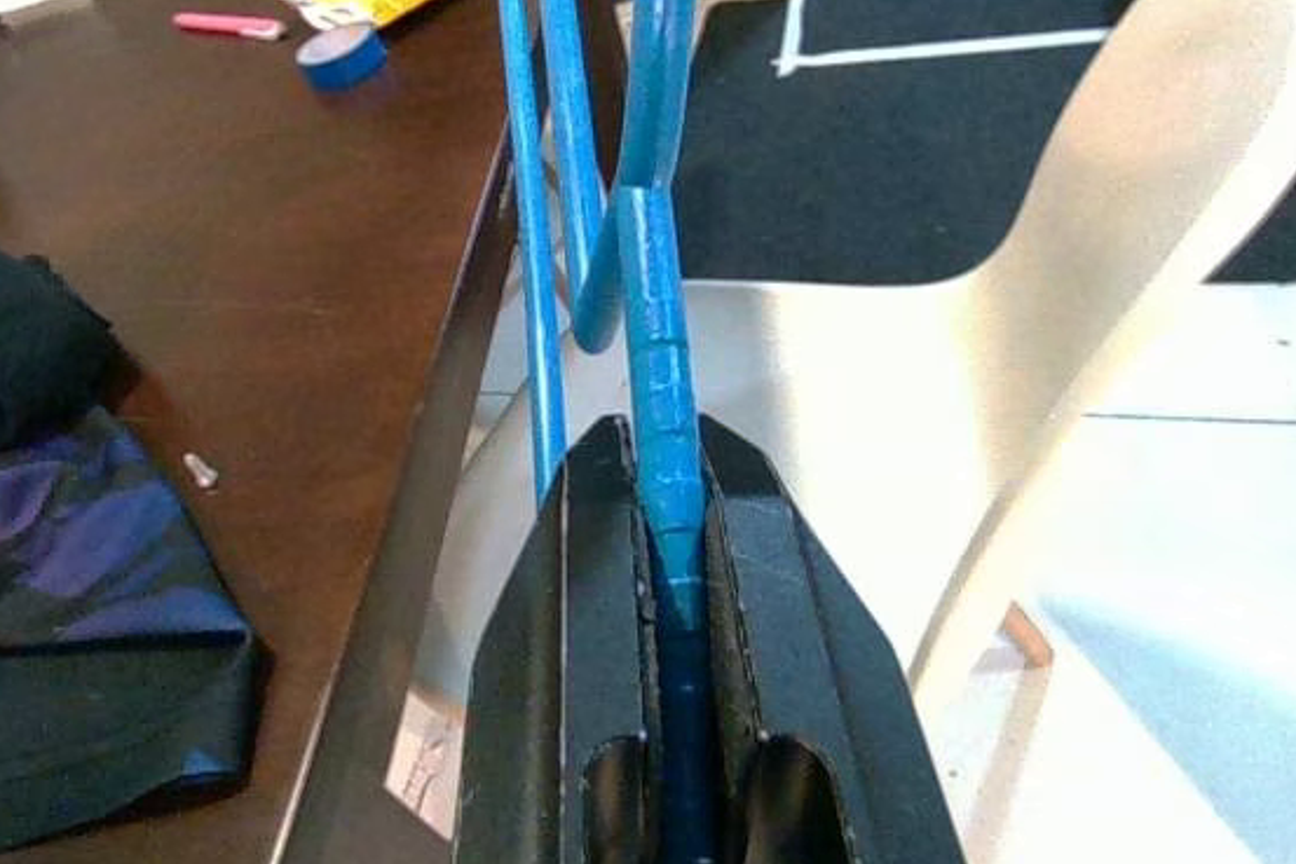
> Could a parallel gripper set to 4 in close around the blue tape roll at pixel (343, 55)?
Yep.
